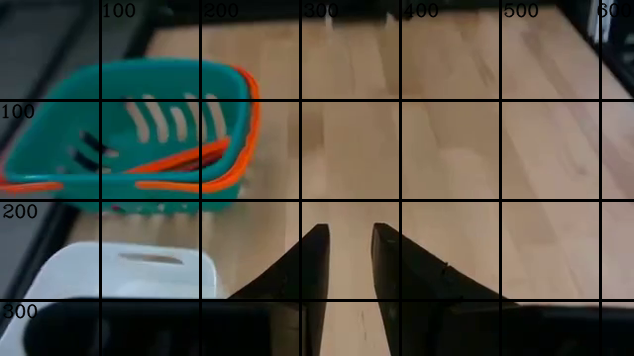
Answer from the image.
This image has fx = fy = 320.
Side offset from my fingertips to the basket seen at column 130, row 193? Left by 0.180 m.
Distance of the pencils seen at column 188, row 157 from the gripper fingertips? Approximately 0.320 m.
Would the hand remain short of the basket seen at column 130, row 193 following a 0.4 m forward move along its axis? No.
